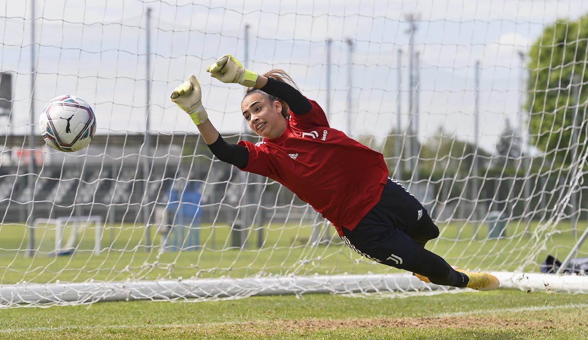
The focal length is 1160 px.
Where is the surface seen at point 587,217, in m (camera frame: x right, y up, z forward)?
(9.69, -1.55, 38.16)

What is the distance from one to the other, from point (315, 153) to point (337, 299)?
5.51 meters

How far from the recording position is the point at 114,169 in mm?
29875

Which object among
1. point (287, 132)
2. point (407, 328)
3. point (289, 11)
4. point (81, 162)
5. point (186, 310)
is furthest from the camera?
point (81, 162)

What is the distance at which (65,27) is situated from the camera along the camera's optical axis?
12.2m

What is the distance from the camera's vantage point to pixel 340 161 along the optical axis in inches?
302

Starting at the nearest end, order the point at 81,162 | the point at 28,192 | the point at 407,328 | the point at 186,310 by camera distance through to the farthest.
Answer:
the point at 407,328 → the point at 186,310 → the point at 28,192 → the point at 81,162

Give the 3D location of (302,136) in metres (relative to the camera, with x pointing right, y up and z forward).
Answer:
(0.06, 0.22, 7.68)

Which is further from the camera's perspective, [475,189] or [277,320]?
[475,189]

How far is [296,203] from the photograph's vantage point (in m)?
38.9

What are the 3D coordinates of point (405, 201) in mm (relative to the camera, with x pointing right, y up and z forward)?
(774, -215, 8039)

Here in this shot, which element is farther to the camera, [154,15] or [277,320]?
[154,15]

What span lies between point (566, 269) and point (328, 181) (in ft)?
19.4

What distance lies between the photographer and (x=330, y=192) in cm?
766

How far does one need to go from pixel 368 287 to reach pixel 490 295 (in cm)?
143

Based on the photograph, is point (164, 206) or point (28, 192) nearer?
point (28, 192)

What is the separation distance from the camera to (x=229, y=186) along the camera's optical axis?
4425cm

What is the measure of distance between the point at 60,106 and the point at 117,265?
1127 cm

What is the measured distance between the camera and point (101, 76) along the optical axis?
12.8m

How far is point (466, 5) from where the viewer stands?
47.9 ft

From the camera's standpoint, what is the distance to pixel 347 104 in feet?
51.1

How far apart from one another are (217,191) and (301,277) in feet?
117

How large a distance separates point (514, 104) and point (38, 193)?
1117 inches
